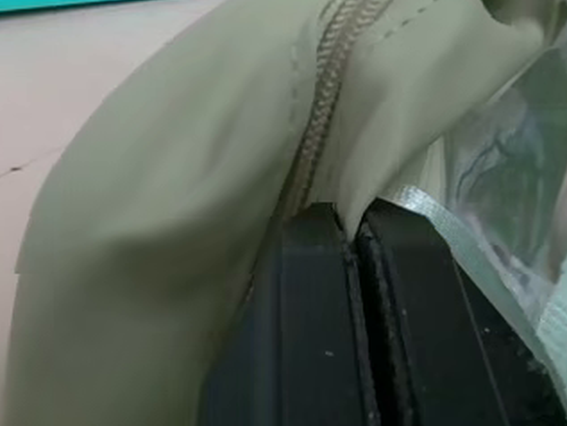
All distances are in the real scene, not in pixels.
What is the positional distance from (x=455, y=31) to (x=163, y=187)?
0.051 meters

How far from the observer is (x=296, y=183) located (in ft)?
0.339

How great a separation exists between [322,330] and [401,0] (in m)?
0.063

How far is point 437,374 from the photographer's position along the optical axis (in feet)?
0.204

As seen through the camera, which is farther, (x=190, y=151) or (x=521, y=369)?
(x=190, y=151)

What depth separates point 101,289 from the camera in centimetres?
10.4

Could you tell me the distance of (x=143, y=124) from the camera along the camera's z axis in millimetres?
109

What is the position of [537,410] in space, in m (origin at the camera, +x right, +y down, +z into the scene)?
(0.022, 0.017, 0.062)

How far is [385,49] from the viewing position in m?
0.103

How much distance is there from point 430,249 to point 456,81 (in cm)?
3.9

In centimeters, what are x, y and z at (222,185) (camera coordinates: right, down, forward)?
(-0.9, -0.4, 10.2)

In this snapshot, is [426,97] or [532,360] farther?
[426,97]

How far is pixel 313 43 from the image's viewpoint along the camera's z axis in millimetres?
104

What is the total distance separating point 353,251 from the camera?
0.083 meters

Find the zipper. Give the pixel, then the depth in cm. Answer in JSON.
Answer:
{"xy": [337, 63], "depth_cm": 10.2}

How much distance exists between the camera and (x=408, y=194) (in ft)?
0.327

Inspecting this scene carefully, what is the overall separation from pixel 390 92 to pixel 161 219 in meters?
0.037
